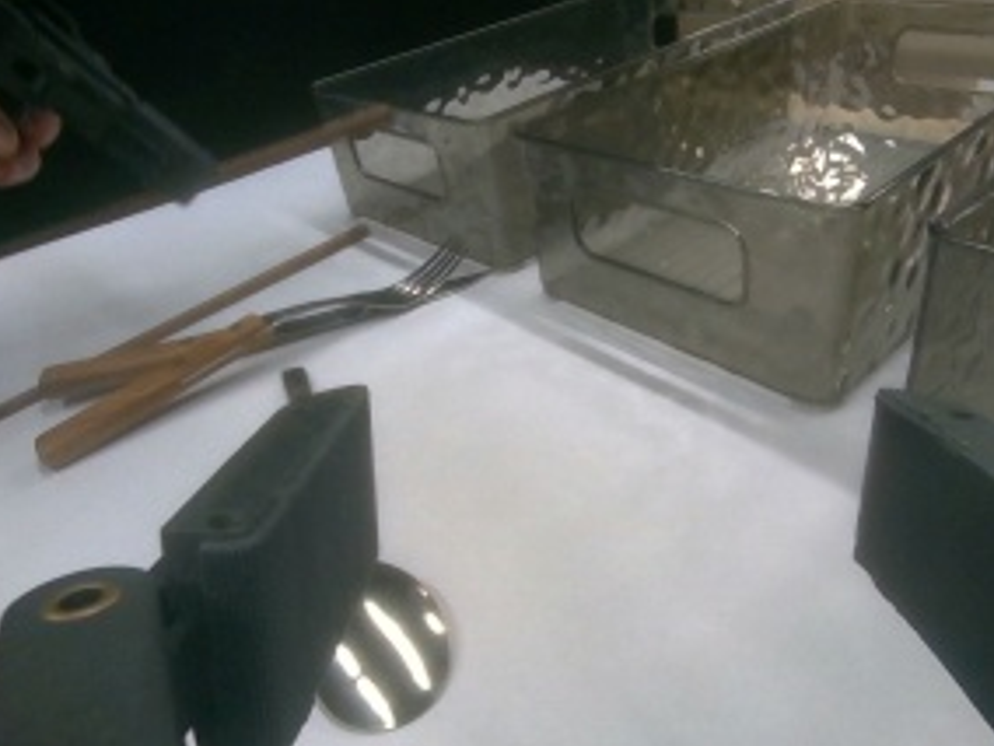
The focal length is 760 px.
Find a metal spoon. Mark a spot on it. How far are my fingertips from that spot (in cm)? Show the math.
Where the fingertips would meet: at (608, 426), depth: about 11.2 cm
Metal spoon: at (383, 688), depth: about 19.9 cm
Ahead = object depth - fingertip depth = 19.9 - 11.2 = 8.7 cm
Right of the fingertips: about -5.2 cm
Down from the fingertips: about 7.4 cm
Distance = sqrt(ahead^2 + right^2 + down^2) = sqrt(8.7^2 + (-5.2)^2 + 7.4^2) = 12.5 cm
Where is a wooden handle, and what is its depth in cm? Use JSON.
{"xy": [138, 401], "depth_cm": 30.2}
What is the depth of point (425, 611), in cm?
21.7
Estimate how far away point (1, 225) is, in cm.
100.1
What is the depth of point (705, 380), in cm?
29.0
